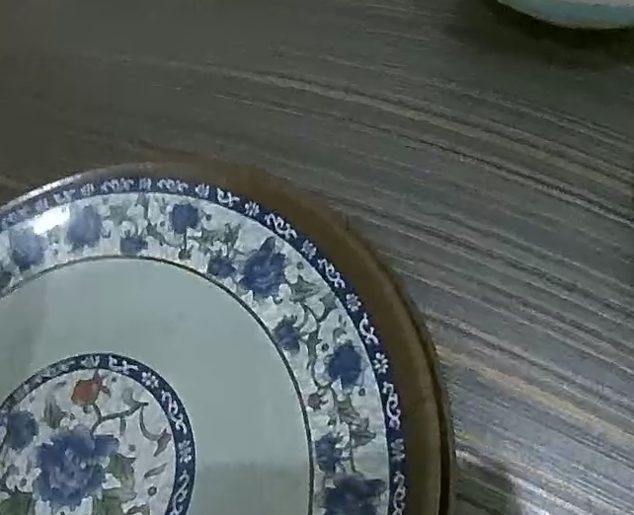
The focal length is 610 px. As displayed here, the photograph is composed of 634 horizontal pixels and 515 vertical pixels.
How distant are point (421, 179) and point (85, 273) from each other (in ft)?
0.352

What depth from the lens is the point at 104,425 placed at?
0.507 ft

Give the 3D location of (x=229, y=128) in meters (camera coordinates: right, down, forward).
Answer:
(-0.031, -0.048, 0.221)

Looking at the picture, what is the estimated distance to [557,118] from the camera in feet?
0.631

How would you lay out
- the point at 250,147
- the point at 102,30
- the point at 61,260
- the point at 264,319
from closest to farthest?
the point at 264,319
the point at 61,260
the point at 250,147
the point at 102,30

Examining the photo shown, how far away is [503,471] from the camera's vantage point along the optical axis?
5.65 inches

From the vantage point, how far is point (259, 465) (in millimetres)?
134

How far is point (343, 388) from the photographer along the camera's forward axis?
0.136 metres

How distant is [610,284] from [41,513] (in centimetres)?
17.4

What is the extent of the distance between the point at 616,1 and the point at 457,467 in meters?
0.157

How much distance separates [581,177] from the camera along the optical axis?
0.589ft

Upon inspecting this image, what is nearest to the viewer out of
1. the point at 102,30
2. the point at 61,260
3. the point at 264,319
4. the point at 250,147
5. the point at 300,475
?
the point at 300,475

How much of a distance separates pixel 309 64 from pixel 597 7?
108mm

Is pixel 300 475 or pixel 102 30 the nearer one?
pixel 300 475

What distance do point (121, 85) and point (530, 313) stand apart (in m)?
0.191

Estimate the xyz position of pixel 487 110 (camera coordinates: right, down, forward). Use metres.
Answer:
(0.058, -0.052, 0.199)

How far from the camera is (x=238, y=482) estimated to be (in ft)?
0.440

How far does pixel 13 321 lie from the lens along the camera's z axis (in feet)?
0.584

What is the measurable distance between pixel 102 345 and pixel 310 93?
0.385ft

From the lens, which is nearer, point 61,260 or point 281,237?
point 281,237

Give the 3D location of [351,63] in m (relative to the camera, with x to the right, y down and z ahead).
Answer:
(0.013, -0.074, 0.223)

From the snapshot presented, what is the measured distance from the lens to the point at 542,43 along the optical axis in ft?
0.690

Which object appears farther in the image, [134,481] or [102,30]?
[102,30]
